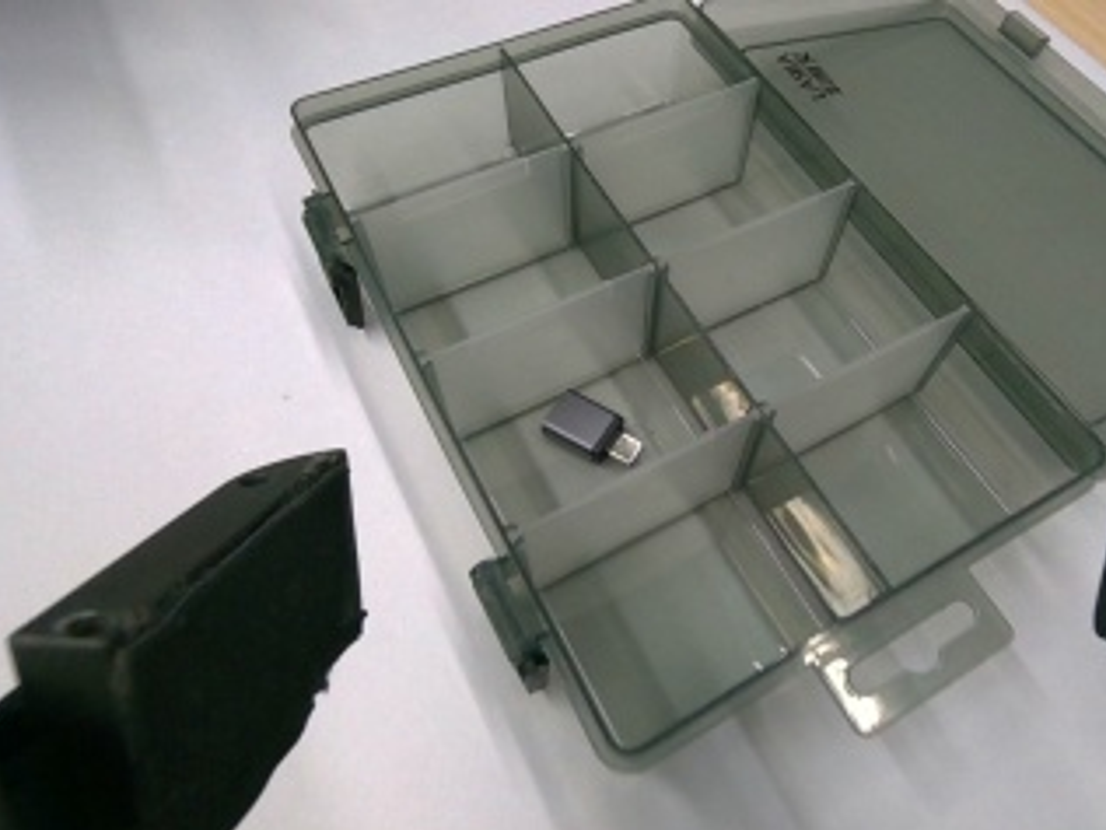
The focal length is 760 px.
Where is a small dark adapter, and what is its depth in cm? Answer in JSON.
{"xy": [582, 425], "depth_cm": 20.8}
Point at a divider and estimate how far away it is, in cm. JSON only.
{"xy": [768, 257], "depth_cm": 21.8}
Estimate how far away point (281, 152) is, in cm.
26.3
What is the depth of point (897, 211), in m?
0.261
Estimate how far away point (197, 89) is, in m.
0.277
